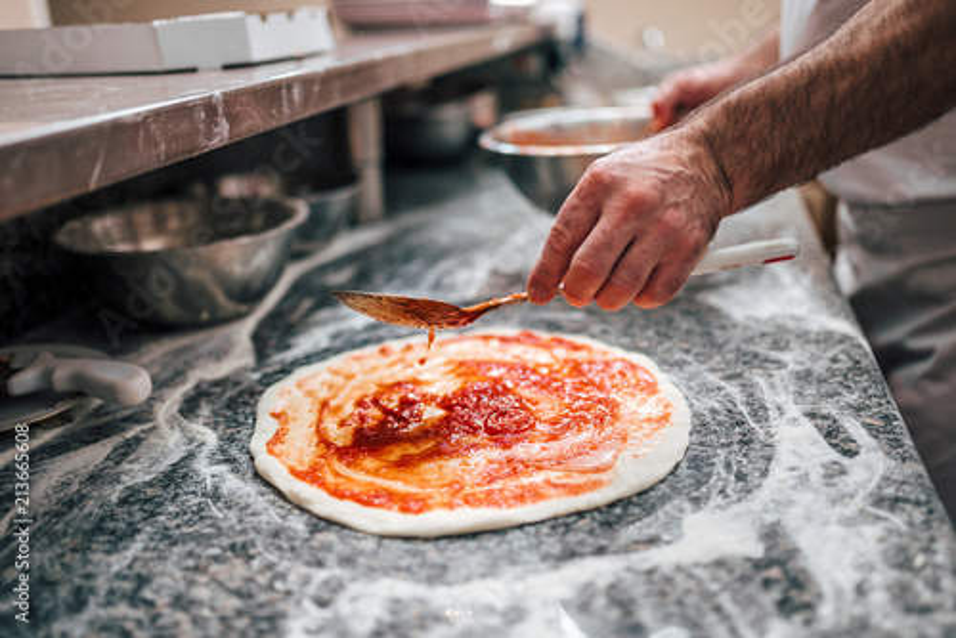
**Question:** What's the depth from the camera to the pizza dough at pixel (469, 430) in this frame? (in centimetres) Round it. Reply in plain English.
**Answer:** The pizza dough at pixel (469, 430) is at a depth of 68 centimetres.

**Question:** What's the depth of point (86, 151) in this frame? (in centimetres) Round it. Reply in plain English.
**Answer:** Point (86, 151) is at a depth of 52 centimetres.

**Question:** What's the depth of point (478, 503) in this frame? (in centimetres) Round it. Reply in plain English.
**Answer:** Point (478, 503) is at a depth of 60 centimetres.

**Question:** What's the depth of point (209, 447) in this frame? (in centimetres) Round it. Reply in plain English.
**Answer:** Point (209, 447) is at a depth of 67 centimetres.

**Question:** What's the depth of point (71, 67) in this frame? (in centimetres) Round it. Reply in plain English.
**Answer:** Point (71, 67) is at a depth of 73 centimetres.

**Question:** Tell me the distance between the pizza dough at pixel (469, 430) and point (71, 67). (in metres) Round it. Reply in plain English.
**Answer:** A straight line from the pizza dough at pixel (469, 430) to point (71, 67) would be 0.39 metres long.

